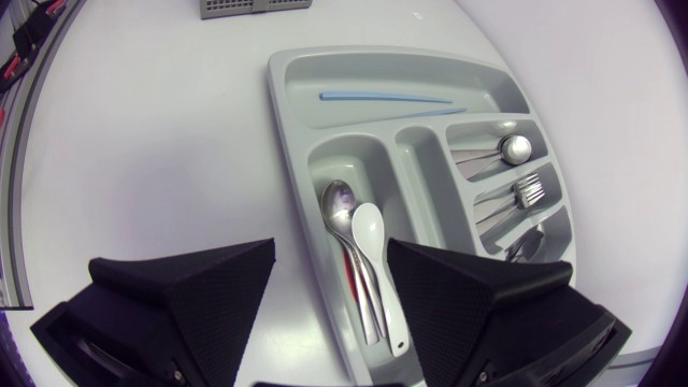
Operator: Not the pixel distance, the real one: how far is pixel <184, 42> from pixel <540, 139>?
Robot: 47.3 centimeters
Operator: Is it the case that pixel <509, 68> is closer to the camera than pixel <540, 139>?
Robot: no
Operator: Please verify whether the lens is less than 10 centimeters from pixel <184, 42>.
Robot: no
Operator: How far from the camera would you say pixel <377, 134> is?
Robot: 17.1 centimeters
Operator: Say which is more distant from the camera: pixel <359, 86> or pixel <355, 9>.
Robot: pixel <355, 9>
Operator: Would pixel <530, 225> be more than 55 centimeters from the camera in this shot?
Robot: no
